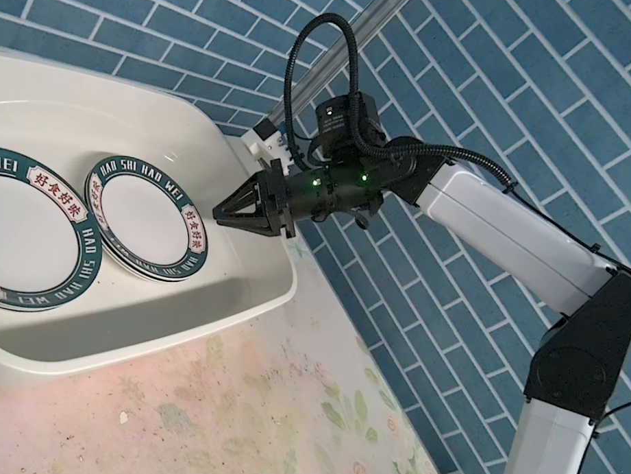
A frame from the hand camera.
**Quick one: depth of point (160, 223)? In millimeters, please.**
572 mm.

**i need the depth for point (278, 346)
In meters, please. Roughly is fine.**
0.67 m.

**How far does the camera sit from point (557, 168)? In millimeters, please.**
791 mm.

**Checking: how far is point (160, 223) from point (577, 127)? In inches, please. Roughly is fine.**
24 in.

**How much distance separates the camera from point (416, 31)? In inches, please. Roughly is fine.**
34 in.

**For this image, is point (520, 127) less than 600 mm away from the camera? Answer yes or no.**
No.

